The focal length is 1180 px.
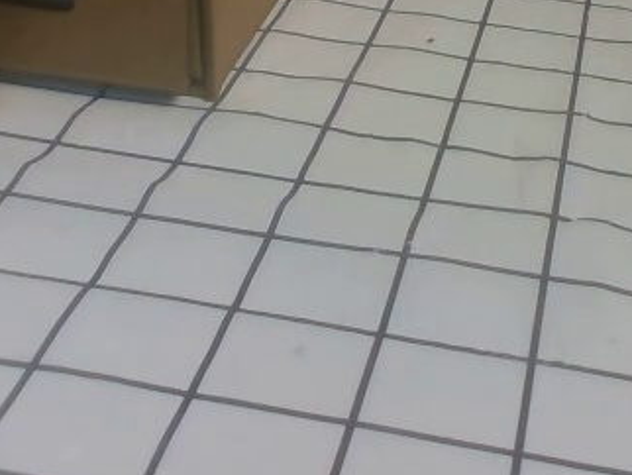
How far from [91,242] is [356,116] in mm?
128

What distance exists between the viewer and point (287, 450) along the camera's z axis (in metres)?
0.33

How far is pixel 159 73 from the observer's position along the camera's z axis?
18.83 inches

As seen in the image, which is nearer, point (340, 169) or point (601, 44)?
point (340, 169)

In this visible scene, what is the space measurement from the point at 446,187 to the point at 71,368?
0.15m

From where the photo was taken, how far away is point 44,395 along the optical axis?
0.35 meters

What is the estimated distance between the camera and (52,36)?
0.48 metres

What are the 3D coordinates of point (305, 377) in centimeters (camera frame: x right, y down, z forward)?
(-0.3, 4.1, 35.5)

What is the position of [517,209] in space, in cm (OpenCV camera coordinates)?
(7.3, -1.0, 42.9)

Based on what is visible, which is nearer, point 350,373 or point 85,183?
point 350,373

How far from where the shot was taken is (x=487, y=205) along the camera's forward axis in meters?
0.43

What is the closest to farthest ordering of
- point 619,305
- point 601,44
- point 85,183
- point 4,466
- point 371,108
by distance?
point 4,466 → point 619,305 → point 85,183 → point 371,108 → point 601,44

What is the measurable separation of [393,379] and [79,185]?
148 millimetres

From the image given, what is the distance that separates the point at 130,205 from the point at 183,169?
1.11 inches

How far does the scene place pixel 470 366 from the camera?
360 mm

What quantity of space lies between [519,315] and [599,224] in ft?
0.21

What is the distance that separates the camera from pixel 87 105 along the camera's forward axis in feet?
1.59

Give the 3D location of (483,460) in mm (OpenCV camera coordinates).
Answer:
(46, 61, 329)

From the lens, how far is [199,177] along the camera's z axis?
0.44m

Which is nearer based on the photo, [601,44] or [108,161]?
[108,161]

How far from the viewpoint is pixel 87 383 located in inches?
13.91

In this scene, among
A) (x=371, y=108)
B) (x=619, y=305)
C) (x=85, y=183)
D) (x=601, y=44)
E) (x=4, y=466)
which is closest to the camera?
(x=4, y=466)

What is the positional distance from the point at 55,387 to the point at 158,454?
0.136ft
